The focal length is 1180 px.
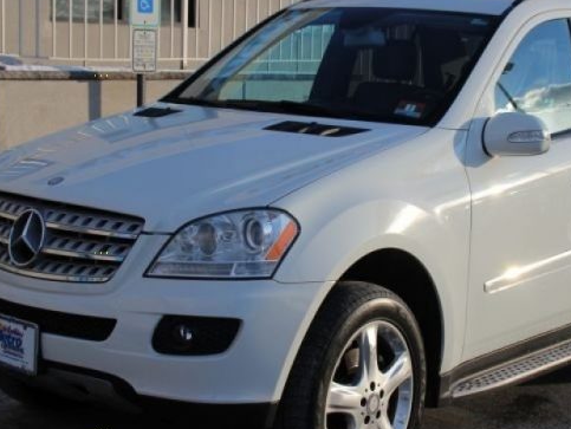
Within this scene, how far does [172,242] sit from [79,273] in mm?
359

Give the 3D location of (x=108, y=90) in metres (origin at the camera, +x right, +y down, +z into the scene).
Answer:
(-1.46, -1.02, 9.78)

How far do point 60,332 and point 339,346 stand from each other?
0.94 meters

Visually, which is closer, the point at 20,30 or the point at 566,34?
the point at 566,34

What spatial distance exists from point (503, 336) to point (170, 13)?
7793 millimetres

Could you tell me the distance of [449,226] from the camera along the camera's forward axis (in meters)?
4.45

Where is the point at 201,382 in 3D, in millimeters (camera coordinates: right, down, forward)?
(-267, 535, 3787)

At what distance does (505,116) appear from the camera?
464 cm

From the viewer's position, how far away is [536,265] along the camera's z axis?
491 cm

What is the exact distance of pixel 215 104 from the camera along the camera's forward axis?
5.39 metres

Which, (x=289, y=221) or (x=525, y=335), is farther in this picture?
(x=525, y=335)

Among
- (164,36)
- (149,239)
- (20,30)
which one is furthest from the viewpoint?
(164,36)

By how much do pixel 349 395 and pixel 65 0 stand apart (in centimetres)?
764

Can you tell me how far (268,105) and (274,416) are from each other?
1.74m

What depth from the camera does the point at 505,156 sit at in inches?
186

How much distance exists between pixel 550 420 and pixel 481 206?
1294 mm

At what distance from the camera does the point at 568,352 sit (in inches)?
205

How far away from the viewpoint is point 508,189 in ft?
15.6

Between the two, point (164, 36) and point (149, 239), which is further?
point (164, 36)

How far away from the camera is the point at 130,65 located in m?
10.7

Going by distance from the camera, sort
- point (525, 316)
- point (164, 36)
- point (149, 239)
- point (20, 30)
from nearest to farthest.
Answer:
point (149, 239) < point (525, 316) < point (20, 30) < point (164, 36)

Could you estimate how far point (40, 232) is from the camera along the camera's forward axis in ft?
13.7

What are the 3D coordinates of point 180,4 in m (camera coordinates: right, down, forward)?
(-1.08, -2.15, 12.09)
